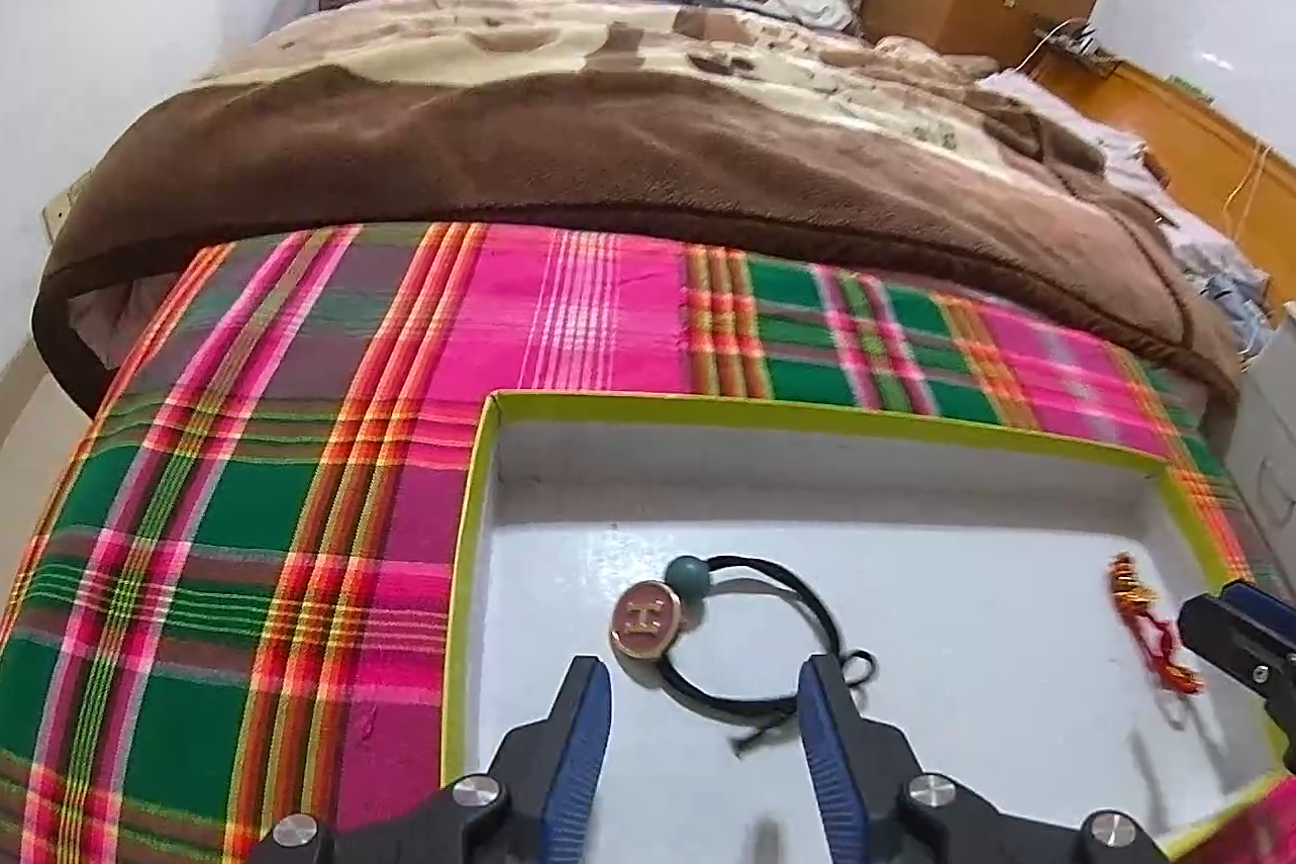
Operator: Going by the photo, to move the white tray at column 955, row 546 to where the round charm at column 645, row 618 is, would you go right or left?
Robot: left
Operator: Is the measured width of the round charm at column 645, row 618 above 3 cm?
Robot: nope
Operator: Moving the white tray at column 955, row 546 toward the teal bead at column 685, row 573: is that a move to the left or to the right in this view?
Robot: left
